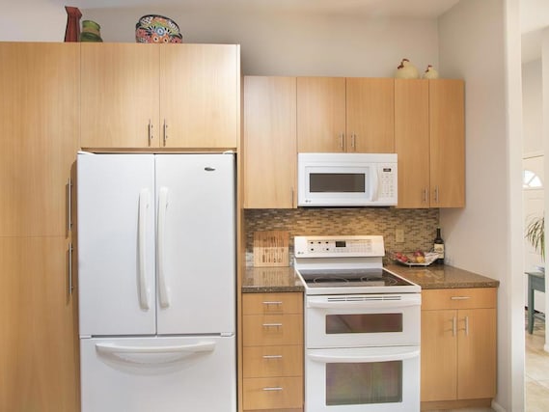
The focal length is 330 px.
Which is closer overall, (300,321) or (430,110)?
(300,321)

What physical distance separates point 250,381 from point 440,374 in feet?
3.93

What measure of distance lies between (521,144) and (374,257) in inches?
47.3

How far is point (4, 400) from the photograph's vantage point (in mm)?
1954

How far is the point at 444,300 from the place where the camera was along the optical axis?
2.10 meters

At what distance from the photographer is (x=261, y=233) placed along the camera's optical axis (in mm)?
2592

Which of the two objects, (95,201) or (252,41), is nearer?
(95,201)

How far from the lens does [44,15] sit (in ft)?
8.63

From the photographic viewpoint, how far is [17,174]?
1965 millimetres

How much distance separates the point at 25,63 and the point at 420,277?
2.82m

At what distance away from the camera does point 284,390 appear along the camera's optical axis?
6.65ft

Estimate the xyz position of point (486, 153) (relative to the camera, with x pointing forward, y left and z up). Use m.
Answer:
(2.22, -1.42, 0.35)

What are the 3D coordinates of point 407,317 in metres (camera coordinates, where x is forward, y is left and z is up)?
(2.03, -0.81, -0.69)

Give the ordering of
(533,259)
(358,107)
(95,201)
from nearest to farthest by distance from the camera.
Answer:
1. (95,201)
2. (358,107)
3. (533,259)

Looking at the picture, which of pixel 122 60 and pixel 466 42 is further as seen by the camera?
pixel 466 42

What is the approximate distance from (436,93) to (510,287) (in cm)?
140

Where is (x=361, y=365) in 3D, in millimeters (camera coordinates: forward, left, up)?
(2030, -530, -973)

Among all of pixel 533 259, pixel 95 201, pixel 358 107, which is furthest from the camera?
pixel 533 259

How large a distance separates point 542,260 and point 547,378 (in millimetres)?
1470

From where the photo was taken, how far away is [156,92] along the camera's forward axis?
78.5 inches

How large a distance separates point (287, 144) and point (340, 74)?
86cm

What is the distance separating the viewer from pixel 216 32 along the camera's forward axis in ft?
8.63

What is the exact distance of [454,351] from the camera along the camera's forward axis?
2108 millimetres
